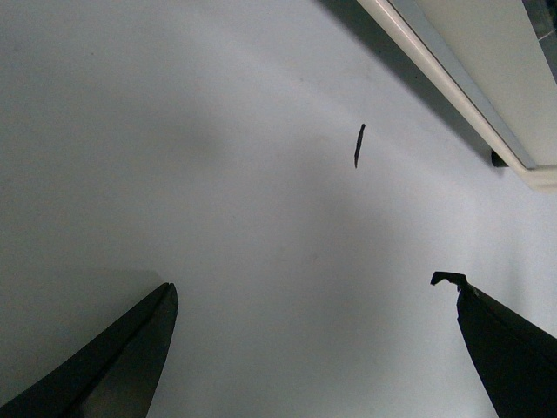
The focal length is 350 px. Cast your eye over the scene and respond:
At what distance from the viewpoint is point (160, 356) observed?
0.091 meters

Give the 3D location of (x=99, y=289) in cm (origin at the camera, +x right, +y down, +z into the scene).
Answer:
(-4.6, 2.0, 8.9)

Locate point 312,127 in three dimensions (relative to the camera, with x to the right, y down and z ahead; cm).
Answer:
(1.4, -3.5, 14.0)

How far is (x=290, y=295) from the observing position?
0.133m

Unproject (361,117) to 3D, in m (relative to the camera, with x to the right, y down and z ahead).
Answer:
(0.039, -0.045, 0.163)

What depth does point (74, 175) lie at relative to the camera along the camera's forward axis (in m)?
0.086

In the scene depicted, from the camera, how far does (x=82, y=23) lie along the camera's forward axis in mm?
86

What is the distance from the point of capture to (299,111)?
0.443 ft

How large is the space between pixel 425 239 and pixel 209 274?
147mm

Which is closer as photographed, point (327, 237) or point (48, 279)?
point (48, 279)

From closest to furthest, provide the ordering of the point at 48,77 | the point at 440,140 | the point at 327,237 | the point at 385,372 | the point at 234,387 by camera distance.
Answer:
the point at 48,77 < the point at 234,387 < the point at 327,237 < the point at 385,372 < the point at 440,140

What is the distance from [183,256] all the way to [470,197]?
0.231 m

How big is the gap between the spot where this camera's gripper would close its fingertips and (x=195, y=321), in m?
0.036

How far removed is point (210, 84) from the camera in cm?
10.9

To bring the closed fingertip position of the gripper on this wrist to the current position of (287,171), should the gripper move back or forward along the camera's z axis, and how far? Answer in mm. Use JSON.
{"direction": "forward", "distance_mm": 30}

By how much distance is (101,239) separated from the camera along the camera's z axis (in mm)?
89

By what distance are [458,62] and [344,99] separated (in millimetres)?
50

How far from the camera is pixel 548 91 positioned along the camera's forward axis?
156 mm

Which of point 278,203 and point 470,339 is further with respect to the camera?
point 278,203

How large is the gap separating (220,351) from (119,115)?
3.03 inches

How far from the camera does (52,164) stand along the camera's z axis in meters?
0.083

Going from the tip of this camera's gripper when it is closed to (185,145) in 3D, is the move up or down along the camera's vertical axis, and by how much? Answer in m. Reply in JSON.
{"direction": "up", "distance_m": 0.042}

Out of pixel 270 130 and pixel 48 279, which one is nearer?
pixel 48 279

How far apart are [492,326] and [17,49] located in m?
0.128

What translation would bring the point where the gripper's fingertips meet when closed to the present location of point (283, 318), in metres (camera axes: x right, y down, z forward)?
(-0.007, 0.018, 0.029)

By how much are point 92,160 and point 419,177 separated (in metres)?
0.173

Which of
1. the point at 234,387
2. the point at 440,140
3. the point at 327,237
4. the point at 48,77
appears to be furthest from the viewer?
the point at 440,140
